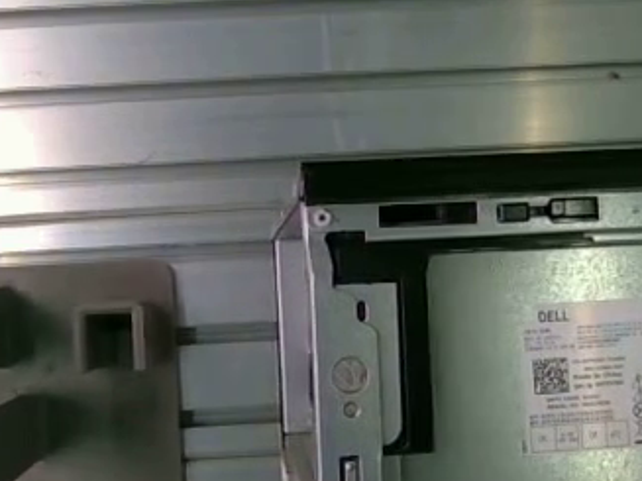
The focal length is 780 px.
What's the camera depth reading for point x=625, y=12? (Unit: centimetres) 40.3 centimetres
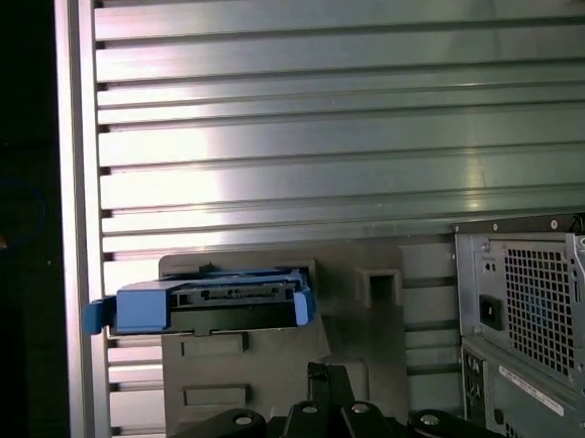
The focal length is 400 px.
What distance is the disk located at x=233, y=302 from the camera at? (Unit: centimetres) 21.1 centimetres
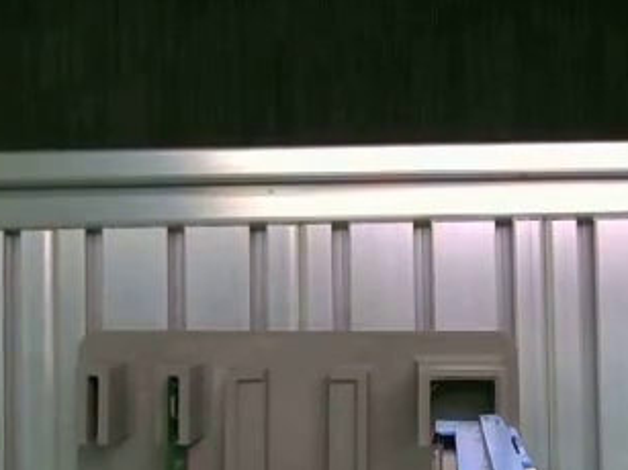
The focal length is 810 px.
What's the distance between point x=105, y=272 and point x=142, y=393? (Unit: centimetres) 6.2 centimetres
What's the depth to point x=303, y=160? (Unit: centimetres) 39.9 centimetres
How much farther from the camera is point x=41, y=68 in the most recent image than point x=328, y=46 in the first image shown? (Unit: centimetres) 90.3 centimetres
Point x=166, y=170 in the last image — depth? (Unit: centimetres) 40.7 centimetres
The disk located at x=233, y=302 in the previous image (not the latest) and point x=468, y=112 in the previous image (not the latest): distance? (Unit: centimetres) 28.8 centimetres
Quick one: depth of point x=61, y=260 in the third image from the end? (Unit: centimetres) 36.5 centimetres
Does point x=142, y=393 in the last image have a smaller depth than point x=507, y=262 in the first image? No
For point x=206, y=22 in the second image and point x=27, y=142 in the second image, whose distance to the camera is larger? Point x=27, y=142 in the second image
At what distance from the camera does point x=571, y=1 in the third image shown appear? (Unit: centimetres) 118.9 centimetres
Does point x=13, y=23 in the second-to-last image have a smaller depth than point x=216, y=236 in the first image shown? No
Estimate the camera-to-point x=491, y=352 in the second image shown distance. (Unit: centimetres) 29.9 centimetres
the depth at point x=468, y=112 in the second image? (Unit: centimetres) 36.7 centimetres
